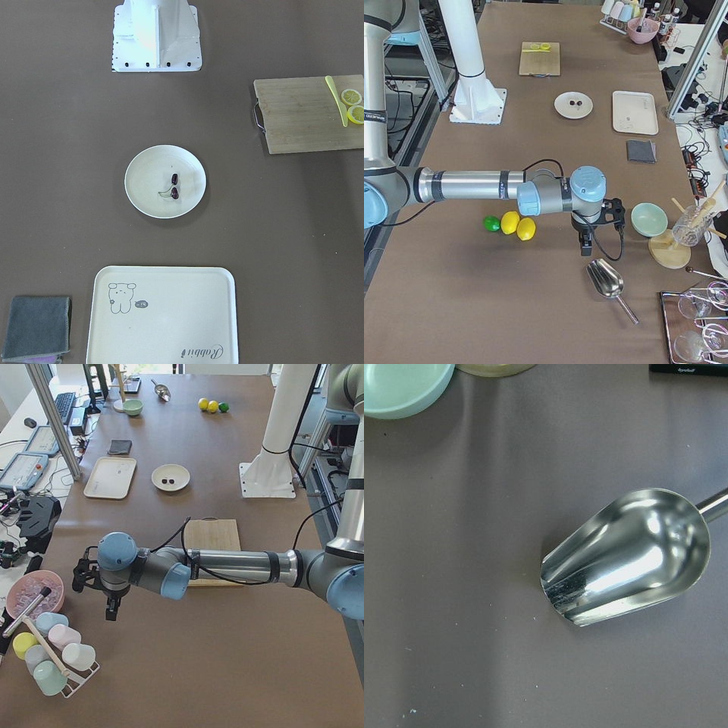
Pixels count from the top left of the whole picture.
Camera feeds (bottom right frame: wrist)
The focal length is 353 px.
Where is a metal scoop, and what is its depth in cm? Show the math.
Pixel: (629, 555)
Edge pixels: (637, 490), (673, 597)
Size in pixels = √((673 − 637)² + (597 − 490)²) = 113 px
Real size ≈ 9.8 cm
Distance = focal length × real size ÷ size in pixels = 353 × 9.8 ÷ 113 = 30.6 cm
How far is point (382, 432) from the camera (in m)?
0.356
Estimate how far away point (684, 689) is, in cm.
32.8
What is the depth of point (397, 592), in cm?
34.3
